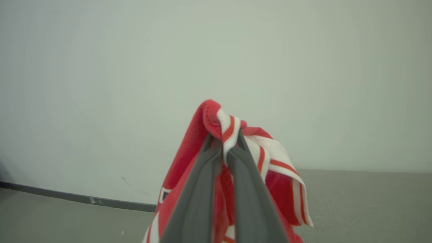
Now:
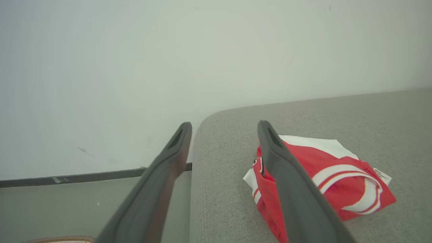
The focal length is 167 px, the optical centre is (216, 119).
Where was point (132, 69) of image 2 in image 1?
[184, 122]
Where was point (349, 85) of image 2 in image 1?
[380, 162]
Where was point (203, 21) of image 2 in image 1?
[247, 96]
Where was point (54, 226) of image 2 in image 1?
out of view
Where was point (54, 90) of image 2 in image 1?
[120, 128]
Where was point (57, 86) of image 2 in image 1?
[124, 125]
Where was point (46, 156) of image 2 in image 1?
[92, 177]
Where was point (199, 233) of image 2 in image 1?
out of view
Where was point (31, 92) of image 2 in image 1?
[103, 126]
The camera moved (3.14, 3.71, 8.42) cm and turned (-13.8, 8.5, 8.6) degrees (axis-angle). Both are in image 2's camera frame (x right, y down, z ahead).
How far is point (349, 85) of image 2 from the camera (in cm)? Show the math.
Match in image 1: (380, 162)
Lens distortion: too large to triangulate
Depth by eye ≈ 50.3 cm
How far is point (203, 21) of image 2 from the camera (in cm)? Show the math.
Match in image 1: (247, 96)
Lens distortion: small
With the camera's turn undone = (247, 96) rotated by (13.8, -8.5, -8.6) degrees = (216, 51)
Shift in y = 51 - 21 = 30 px
Pixels from centre = 51 - 119 = -68 px
Depth = (focal length × move down - pixels from centre × move ahead) / shift = (167 × 3.71 - (-68) × 8.42) / 30 = (619.57 - (-572.56)) / 30 = 1192.13 / 30 = 39.7 cm
